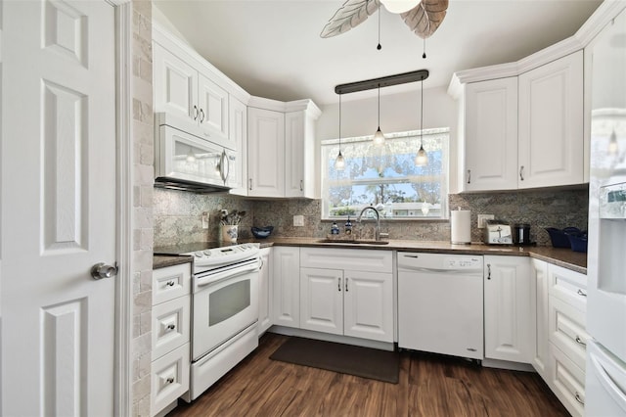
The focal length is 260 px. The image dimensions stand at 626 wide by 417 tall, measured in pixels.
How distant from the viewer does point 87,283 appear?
1.06 metres

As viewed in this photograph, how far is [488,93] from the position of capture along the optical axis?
2.26 metres

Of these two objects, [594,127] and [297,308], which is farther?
[297,308]

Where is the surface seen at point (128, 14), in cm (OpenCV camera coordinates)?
(-84, -88, 119)

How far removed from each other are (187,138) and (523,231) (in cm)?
289

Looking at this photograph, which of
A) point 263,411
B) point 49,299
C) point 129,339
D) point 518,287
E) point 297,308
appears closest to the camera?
point 49,299

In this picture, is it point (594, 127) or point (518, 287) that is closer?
point (594, 127)

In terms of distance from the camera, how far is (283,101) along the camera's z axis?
126 inches

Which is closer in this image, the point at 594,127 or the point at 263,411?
the point at 594,127

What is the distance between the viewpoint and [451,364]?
2.11m

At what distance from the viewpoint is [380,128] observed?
3.00m

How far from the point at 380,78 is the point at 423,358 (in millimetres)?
2609

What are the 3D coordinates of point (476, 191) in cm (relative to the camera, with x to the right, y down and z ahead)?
(148, -15, 237)

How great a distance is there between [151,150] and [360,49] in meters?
1.83

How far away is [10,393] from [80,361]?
0.65 feet

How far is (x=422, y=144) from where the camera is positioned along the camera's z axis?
285 cm

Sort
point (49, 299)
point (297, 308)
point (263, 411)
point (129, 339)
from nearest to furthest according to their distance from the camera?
point (49, 299) < point (129, 339) < point (263, 411) < point (297, 308)

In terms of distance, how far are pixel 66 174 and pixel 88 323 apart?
0.60 m

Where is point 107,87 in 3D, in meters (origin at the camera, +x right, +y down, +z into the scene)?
(-0.90, -0.53, 1.14)

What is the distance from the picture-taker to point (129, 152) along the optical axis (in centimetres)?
121

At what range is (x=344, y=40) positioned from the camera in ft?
6.93

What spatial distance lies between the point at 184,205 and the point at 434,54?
2.55 metres

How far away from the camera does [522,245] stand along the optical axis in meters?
2.34
